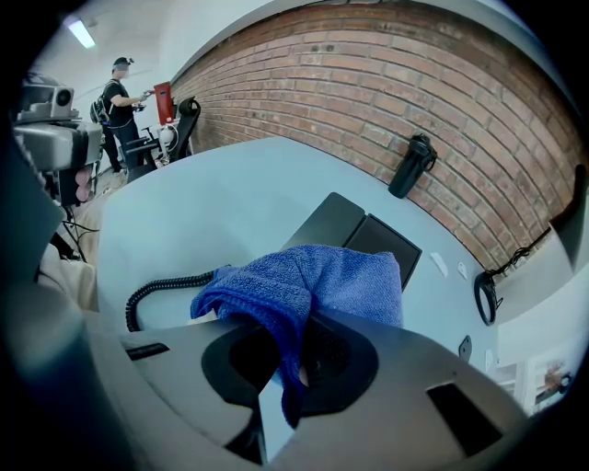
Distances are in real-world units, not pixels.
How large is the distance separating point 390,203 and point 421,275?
0.235 meters

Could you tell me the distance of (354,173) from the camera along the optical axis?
0.457 meters

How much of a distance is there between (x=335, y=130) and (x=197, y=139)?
1.980 meters

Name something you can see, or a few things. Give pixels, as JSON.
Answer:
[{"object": "cloth", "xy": [317, 281]}, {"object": "person", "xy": [120, 93]}]

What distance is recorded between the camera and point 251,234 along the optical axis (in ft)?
0.734

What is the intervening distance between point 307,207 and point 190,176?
0.333 meters

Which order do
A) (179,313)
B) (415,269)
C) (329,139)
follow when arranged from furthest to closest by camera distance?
(329,139) > (415,269) > (179,313)

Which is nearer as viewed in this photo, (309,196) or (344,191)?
(309,196)

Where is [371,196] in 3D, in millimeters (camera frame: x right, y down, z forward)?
(223, -112, 372)

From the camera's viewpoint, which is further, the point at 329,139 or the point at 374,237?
the point at 329,139

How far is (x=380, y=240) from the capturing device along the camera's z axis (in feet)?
0.418

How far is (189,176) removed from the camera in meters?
0.314

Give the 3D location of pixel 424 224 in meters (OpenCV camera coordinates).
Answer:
(0.401, -0.029, 0.339)

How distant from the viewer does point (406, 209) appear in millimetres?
369

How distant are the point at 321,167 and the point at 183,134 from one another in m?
1.256

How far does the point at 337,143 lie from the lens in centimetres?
49.6

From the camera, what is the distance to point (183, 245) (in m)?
0.188

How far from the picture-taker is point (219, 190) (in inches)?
11.26
